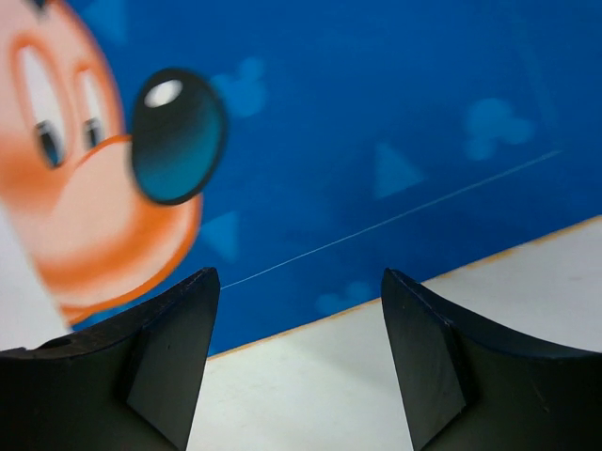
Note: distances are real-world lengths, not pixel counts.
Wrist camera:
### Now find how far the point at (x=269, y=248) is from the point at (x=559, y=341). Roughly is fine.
19 centimetres.

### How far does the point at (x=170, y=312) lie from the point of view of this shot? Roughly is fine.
10 centimetres.

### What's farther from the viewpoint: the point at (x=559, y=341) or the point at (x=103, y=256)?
The point at (x=103, y=256).

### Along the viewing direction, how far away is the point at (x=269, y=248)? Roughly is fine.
24 centimetres.

